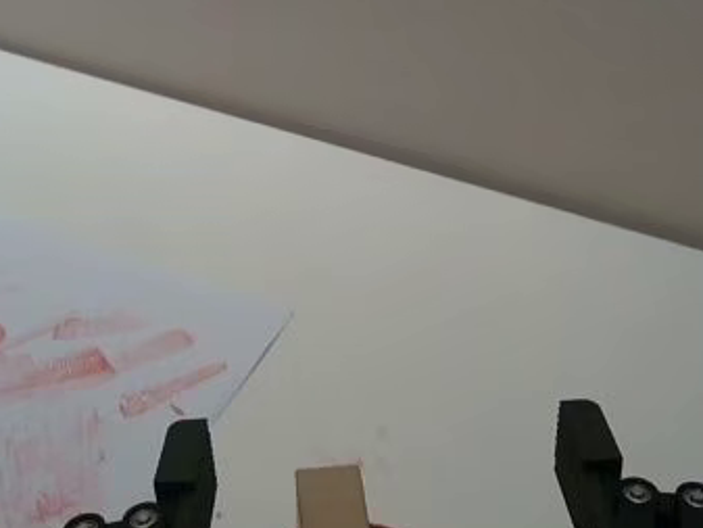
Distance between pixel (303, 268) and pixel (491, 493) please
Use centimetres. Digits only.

12.9

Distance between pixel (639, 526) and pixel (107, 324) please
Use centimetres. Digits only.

23.0

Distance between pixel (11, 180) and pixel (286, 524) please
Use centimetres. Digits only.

23.1

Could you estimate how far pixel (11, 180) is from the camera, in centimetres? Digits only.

39.3

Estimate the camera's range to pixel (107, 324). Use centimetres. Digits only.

32.2

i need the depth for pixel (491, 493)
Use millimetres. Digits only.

270

